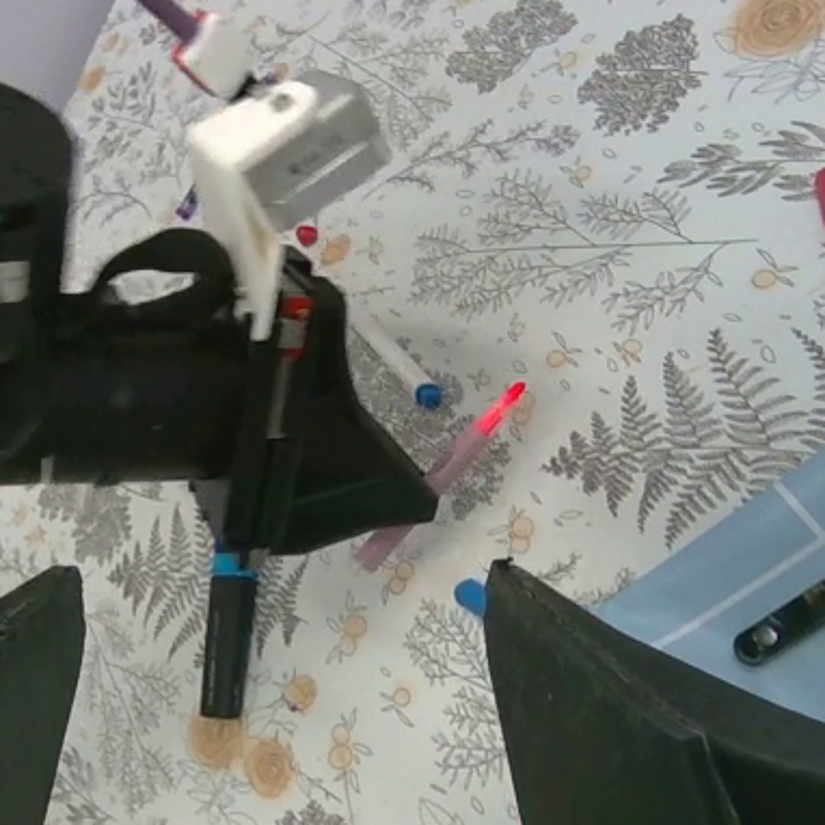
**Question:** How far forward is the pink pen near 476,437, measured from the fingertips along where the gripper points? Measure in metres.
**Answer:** 0.189

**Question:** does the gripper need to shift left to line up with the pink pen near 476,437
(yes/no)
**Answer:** no

